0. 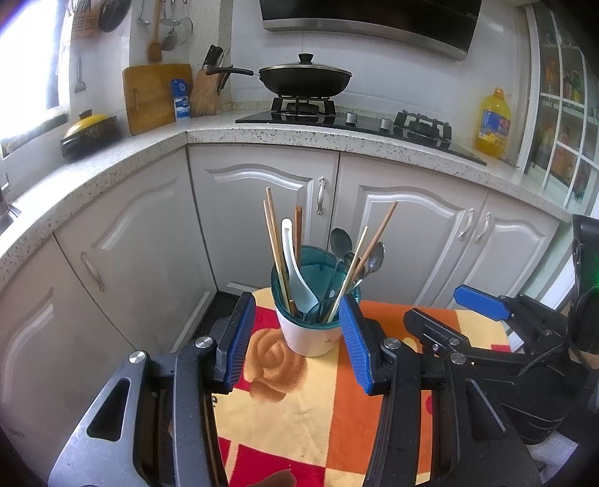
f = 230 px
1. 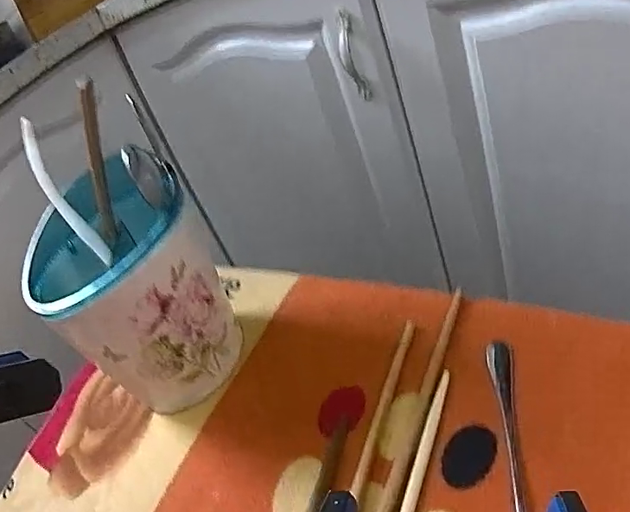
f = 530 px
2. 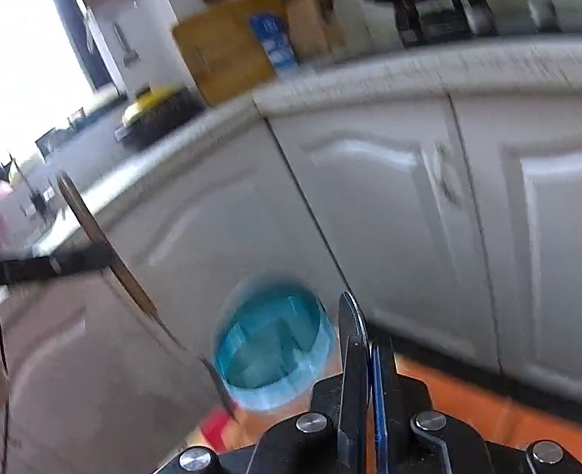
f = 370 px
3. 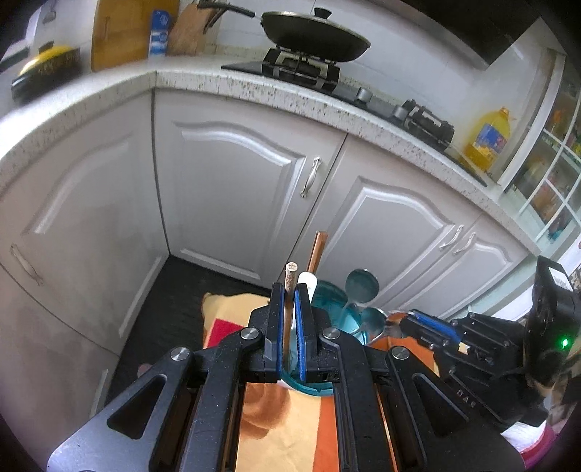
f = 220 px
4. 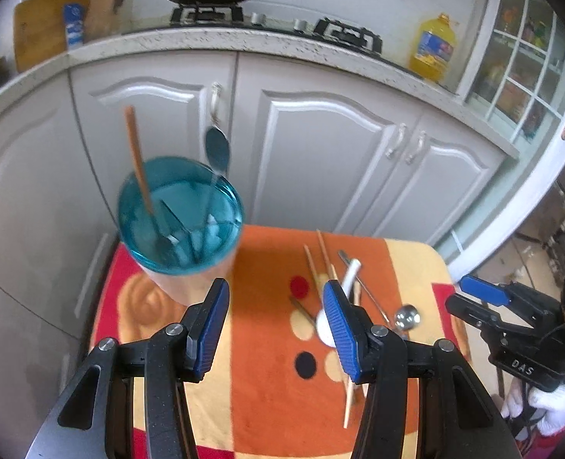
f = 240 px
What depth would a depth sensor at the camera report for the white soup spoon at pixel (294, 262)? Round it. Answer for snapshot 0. about 11 in
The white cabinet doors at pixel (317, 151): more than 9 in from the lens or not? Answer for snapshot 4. yes
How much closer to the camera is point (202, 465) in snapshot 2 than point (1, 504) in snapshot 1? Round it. 11 in
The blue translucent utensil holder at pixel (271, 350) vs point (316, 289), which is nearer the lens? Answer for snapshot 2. the blue translucent utensil holder at pixel (271, 350)
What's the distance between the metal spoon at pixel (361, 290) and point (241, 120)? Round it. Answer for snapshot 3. about 15 in
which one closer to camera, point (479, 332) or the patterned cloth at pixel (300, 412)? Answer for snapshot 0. the patterned cloth at pixel (300, 412)
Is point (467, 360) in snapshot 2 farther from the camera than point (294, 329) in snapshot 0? yes
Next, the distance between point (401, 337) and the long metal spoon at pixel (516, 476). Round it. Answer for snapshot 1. about 5 in
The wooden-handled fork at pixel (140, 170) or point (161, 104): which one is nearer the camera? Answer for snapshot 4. the wooden-handled fork at pixel (140, 170)
